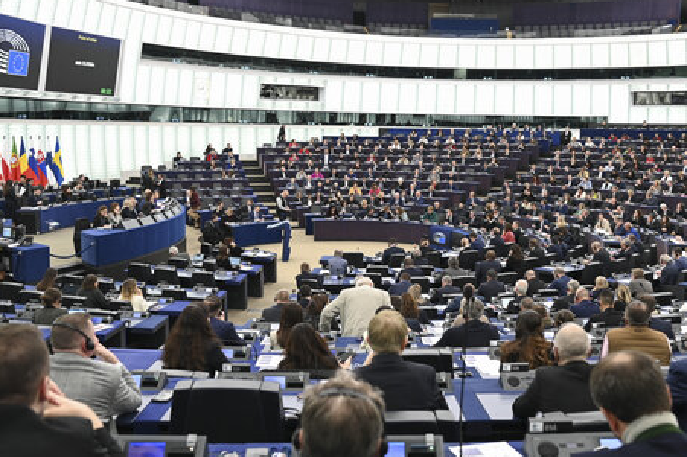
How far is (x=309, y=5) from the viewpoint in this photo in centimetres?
3708

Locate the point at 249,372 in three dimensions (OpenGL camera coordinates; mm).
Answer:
(-581, -895, -4626)

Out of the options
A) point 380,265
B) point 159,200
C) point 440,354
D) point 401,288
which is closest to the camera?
point 440,354

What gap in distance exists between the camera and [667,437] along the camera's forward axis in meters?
2.11

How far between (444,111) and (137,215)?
2382 centimetres

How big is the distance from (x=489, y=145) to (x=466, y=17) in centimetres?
1424

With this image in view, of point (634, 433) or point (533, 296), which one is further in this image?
point (533, 296)

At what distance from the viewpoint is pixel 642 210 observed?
58.6ft

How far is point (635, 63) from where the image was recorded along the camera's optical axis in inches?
1330

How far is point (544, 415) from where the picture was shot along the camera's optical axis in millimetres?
3463

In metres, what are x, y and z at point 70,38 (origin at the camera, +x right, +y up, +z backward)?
(-8.65, 6.05, -23.96)

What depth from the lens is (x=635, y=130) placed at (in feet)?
95.1

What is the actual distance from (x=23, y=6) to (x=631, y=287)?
2127 centimetres

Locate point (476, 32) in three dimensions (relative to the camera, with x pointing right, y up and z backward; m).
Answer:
(7.05, 10.37, -38.53)

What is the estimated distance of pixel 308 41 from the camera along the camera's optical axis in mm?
35155

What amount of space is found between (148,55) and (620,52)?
21.4 metres

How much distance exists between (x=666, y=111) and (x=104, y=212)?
27.6 m

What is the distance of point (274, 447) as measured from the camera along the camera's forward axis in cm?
312

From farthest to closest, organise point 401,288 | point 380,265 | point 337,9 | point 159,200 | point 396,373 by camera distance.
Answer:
point 337,9 → point 159,200 → point 380,265 → point 401,288 → point 396,373

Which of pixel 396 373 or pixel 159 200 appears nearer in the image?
pixel 396 373

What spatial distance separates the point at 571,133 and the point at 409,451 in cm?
3001

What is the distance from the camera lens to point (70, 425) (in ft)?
7.16

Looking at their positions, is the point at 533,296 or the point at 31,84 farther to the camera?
the point at 31,84
